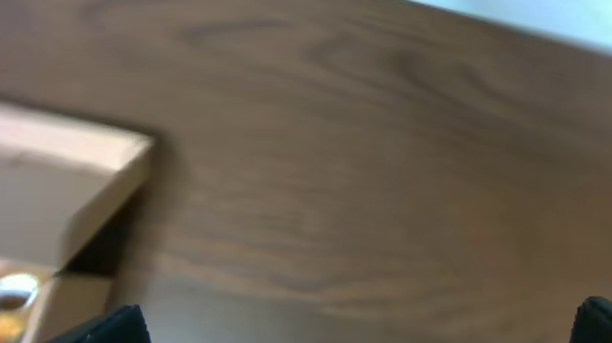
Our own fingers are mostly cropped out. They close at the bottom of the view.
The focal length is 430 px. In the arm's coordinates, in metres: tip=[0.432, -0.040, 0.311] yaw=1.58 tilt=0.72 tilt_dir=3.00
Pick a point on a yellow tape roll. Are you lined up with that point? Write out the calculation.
Yellow tape roll: pixel (1, 295)
Spot straight below the gripper: (313, 311)
Gap right in the picture: about -0.246 m
Gap up in the picture: about 0.009 m
Picture right, in the arm's axes = (cos(yaw), sin(yaw)) = (cos(1.58), sin(1.58)) = (-0.009, 1.000)
Picture up, in the arm's axes = (-sin(yaw), cos(yaw)) = (-1.000, -0.009)
Move = gap right * picture right + gap up * picture up = -0.246 * (-0.009, 1.000) + 0.009 * (-1.000, -0.009) = (-0.007, -0.246) m
Target = tip + move = (0.432, -0.040) + (-0.007, -0.246) = (0.425, -0.286) m
Distance to move = sqrt((-0.007)^2 + (-0.246)^2) = 0.246 m
Lined up (within 0.02 m)? 0.246 >= 0.02, so no
